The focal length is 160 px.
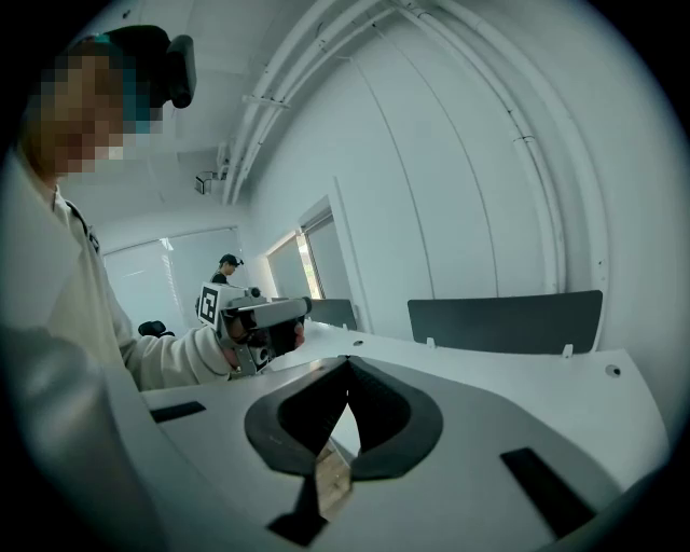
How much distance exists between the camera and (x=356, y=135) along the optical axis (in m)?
0.836

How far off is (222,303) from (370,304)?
963mm

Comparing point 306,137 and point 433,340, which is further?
point 306,137

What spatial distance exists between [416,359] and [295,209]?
1.537 metres

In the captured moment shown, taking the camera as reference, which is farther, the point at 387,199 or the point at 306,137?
the point at 306,137

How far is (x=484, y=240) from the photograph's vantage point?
56.2 cm

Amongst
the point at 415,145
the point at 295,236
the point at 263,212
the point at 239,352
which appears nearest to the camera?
the point at 239,352

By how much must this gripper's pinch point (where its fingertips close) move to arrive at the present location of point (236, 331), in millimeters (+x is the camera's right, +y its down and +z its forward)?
(-158, 30, 100)

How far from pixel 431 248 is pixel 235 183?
2.685 meters

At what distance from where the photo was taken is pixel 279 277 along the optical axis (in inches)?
96.16

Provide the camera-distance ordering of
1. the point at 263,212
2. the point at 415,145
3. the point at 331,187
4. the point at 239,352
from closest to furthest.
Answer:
1. the point at 239,352
2. the point at 415,145
3. the point at 331,187
4. the point at 263,212

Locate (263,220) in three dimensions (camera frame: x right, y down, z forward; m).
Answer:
(-1.208, -0.797, 2.112)

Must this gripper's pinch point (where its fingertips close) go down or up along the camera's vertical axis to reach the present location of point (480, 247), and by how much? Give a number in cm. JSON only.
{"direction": "up", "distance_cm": 17.6}

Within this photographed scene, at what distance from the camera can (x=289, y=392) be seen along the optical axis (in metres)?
0.062

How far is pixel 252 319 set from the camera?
0.206 meters

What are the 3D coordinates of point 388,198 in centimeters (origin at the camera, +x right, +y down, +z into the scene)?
(22.3, -42.1, 82.4)

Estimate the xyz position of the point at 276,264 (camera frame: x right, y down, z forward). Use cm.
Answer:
(-112.3, -17.7, 243.4)

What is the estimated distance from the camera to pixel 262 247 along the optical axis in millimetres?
2363

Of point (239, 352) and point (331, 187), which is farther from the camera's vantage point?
point (331, 187)

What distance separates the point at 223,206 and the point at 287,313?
10.366 feet

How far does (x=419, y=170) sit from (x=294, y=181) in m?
1.176

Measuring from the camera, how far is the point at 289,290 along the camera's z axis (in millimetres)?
2292

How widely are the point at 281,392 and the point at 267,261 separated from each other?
9.862ft

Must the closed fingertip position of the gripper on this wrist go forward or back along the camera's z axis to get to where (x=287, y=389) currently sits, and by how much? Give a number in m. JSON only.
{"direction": "back", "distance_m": 0.042}

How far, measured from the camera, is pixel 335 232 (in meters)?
1.396

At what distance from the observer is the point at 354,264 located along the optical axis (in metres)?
1.083

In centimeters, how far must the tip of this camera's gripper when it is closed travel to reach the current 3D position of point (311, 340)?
117.2
